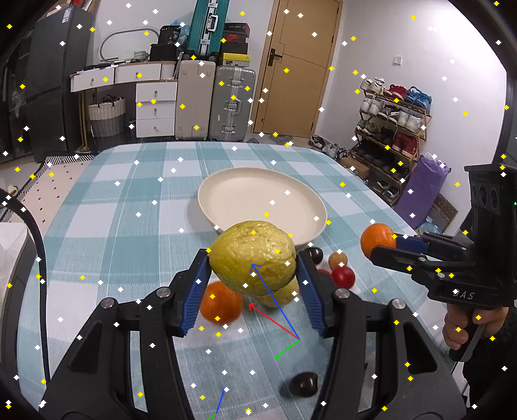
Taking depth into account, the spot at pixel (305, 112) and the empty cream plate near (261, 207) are 2.41 metres apart.
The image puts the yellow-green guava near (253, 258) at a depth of 0.10 metres.
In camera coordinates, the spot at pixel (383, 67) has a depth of 1.31 metres.
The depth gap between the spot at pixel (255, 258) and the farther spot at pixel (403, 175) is 1.19 metres.
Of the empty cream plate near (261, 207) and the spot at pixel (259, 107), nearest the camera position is the empty cream plate near (261, 207).
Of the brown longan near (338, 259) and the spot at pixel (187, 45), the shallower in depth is the brown longan near (338, 259).
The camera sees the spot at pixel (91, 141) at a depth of 1.27 metres.
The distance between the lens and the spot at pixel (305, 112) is 2.31 metres.
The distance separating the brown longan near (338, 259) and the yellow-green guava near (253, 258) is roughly 0.17 metres.
